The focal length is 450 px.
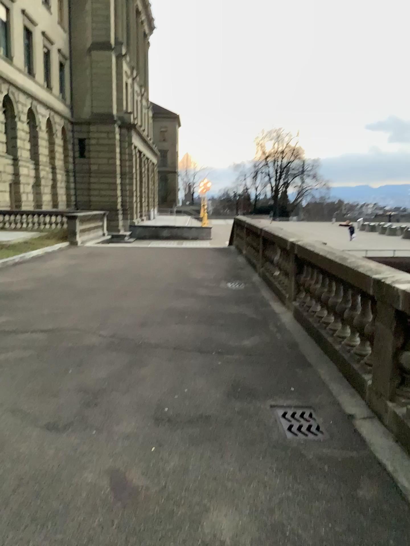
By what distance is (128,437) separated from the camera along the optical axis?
3006mm

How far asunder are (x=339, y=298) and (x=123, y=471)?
281cm

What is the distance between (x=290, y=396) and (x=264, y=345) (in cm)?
119

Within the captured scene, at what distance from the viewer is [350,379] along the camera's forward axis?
413 cm

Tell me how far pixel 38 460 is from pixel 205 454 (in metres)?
1.00

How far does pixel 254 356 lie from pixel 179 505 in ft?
7.84

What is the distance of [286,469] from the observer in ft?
9.10

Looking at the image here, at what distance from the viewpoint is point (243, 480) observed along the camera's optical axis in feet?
8.65

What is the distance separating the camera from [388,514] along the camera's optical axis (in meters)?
2.40

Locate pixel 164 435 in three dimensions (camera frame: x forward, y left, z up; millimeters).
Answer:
(3074, 268, -1138)

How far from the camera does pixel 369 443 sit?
310cm

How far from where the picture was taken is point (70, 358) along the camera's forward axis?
4.31 metres

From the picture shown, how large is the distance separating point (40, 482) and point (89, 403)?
97cm

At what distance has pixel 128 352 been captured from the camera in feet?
15.0

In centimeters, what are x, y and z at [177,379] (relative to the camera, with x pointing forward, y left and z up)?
(400, 24, -99)

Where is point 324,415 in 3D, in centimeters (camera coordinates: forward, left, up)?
(350, -93, -115)

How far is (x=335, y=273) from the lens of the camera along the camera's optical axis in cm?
464
